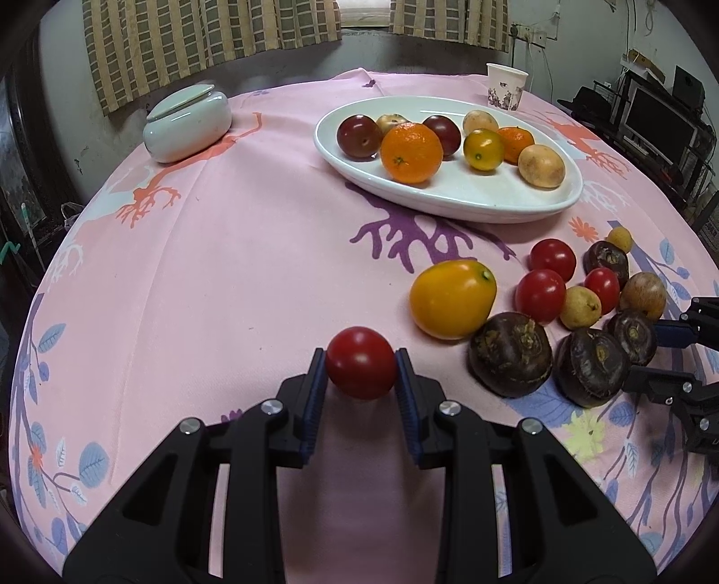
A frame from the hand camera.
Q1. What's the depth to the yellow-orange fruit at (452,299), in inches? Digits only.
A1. 4.2

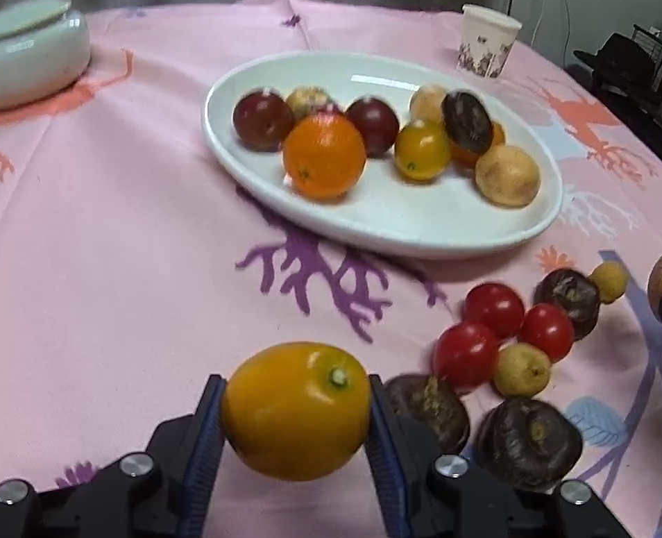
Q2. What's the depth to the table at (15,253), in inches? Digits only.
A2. 7.3

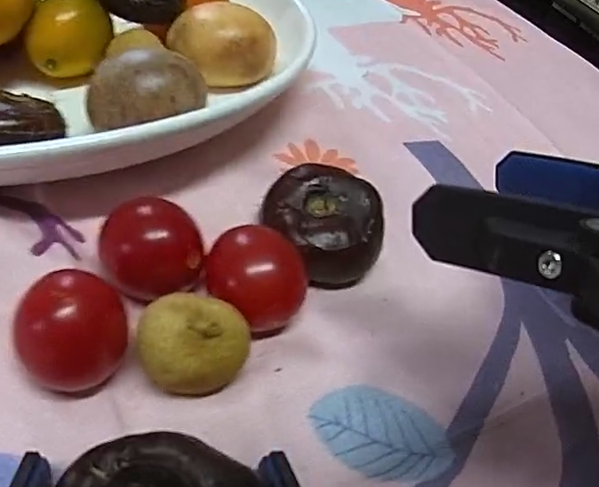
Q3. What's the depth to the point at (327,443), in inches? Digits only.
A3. 5.4

